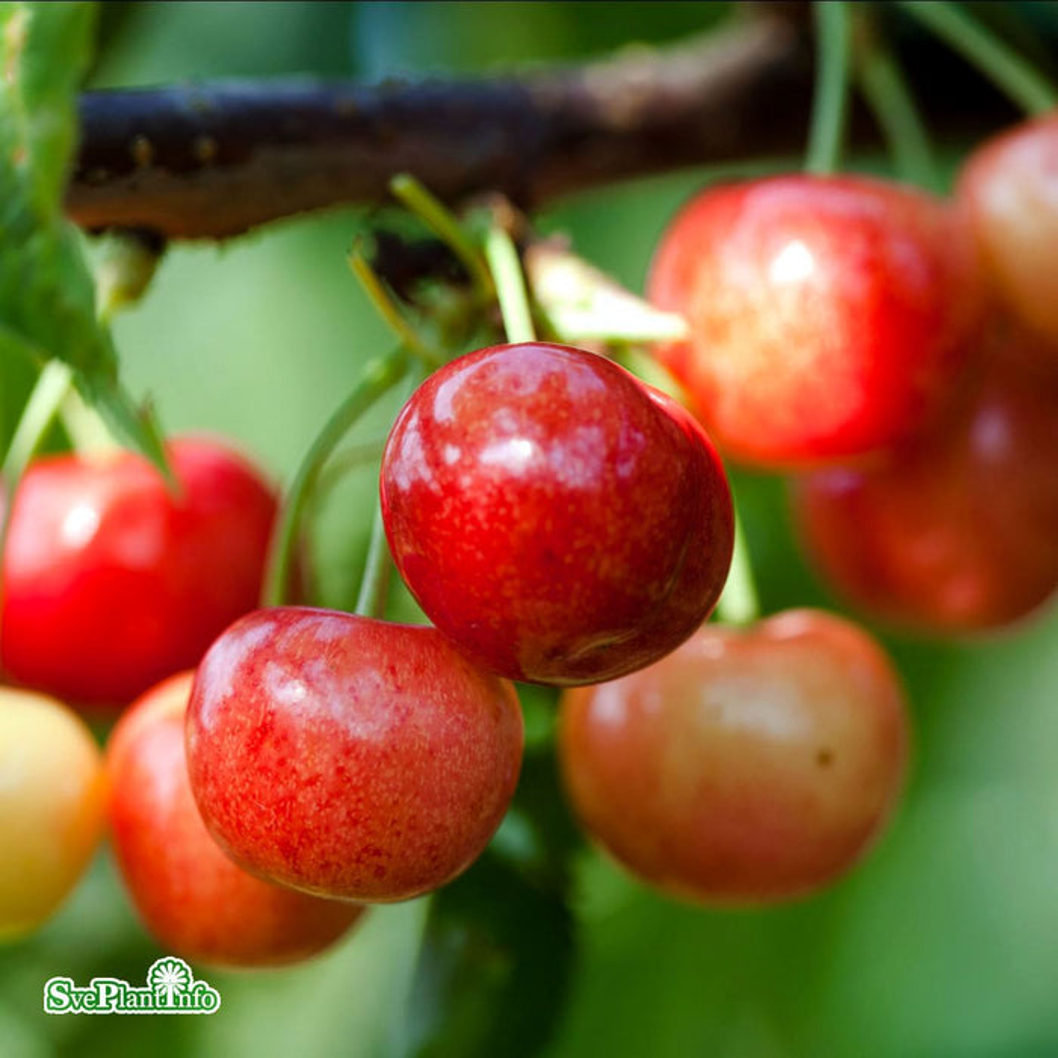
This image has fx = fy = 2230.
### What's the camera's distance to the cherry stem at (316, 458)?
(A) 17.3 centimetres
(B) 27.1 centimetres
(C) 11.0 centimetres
(A) 17.3 centimetres

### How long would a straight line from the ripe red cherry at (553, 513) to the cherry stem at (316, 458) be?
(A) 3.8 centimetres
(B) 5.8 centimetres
(A) 3.8 centimetres

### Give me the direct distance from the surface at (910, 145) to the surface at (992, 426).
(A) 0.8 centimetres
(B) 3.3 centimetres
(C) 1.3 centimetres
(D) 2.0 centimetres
(B) 3.3 centimetres

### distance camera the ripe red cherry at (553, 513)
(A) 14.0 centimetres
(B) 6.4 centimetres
(A) 14.0 centimetres

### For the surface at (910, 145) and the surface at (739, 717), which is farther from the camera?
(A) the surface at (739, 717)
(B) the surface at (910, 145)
(B) the surface at (910, 145)

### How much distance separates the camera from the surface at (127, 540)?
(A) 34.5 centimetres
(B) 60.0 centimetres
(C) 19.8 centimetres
(C) 19.8 centimetres

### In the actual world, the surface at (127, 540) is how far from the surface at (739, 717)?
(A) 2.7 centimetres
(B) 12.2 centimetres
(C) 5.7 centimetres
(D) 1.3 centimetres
(C) 5.7 centimetres

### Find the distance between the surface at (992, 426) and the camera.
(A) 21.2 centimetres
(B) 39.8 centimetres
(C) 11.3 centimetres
(A) 21.2 centimetres

